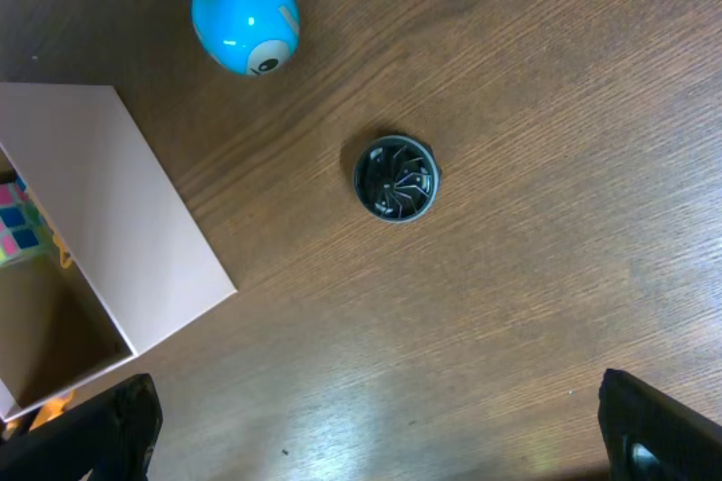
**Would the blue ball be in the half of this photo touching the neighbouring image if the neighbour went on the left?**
yes

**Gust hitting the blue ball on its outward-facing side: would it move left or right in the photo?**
right

